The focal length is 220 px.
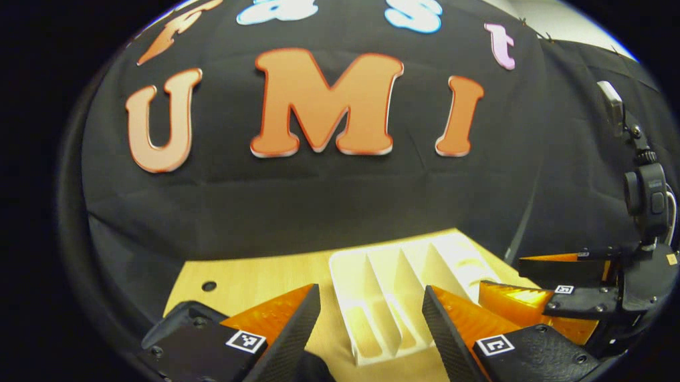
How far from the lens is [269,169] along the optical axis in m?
0.555

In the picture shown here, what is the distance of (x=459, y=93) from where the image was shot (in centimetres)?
49.6

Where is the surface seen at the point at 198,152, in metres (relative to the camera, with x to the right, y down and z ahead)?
(-0.395, -0.128, 0.491)

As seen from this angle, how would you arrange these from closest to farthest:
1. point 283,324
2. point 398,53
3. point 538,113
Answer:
point 283,324
point 398,53
point 538,113

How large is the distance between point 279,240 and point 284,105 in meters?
0.465

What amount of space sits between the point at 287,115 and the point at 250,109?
9.9 cm

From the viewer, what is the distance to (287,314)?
0.095 meters

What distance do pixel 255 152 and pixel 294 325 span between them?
510 mm

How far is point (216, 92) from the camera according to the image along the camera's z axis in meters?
0.426

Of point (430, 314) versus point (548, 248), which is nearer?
point (430, 314)

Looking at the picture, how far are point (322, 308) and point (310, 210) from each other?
32.2cm

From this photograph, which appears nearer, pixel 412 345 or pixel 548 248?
pixel 412 345

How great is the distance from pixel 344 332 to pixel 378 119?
608 millimetres

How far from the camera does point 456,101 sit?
507mm

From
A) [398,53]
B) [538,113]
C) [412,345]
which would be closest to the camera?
[412,345]

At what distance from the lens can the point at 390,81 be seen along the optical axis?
478 mm

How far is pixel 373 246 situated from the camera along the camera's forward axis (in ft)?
2.488

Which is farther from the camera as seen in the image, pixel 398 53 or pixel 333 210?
pixel 333 210

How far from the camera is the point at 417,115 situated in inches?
21.14

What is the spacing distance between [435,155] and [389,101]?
23.3 cm

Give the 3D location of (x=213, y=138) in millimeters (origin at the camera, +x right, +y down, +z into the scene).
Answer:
(-338, -162, 482)

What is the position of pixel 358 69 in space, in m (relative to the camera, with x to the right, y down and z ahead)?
(0.034, -0.347, 0.454)

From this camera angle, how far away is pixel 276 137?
1.666ft
